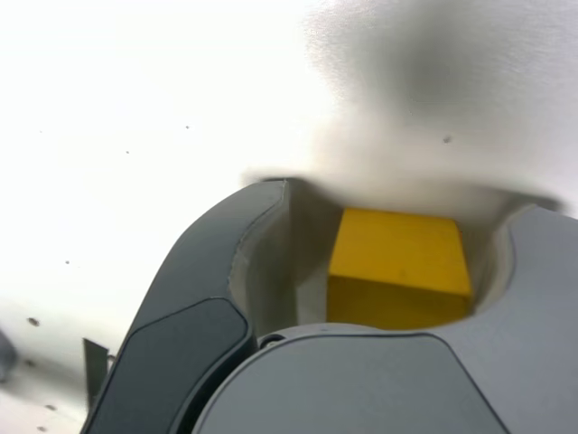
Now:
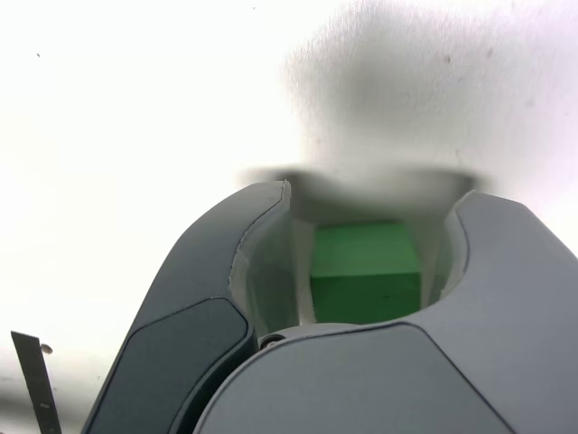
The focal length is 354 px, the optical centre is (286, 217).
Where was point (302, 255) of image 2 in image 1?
hidden
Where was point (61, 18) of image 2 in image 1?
[225, 101]
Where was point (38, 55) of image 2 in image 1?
[187, 127]
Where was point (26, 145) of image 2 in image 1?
[148, 199]
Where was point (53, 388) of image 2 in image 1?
hidden
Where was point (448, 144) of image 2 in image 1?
out of view
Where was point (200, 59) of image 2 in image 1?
[365, 172]
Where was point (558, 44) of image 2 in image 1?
out of view
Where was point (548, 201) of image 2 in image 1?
out of view
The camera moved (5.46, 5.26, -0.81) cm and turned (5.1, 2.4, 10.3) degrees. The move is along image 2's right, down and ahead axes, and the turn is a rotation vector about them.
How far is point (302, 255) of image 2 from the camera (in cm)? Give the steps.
Match in image 1: hidden, so can't triangulate
Estimated depth ≈ 17.3 cm
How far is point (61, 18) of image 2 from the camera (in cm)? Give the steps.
Match in image 1: (225, 101)
Lens distortion: small
Without the rotation = (225, 101) rotated by (-5.1, -2.4, -10.3) degrees = (195, 148)
Parallax in x = 195 - 61 = 134 px
Pixels from centre = 195 - 286 = -91 px
Depth = (focal length * move right - pixels from centre * move ahead) / parallax = (354 * 5.46 - (-91) * (-0.81)) / 134 = (1932.84 - 73.71) / 134 = 1859.13 / 134 = 13.9 cm
